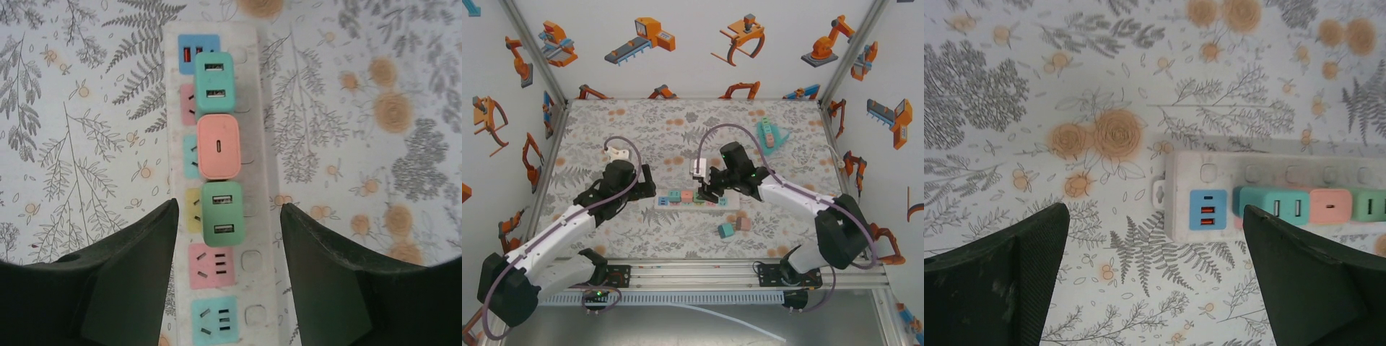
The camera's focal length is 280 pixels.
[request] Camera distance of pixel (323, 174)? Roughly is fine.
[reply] 27 cm, roughly.
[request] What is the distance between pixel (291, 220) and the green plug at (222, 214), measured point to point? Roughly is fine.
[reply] Estimated: 6 cm.
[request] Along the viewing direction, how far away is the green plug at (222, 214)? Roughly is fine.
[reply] I'd estimate 17 cm.
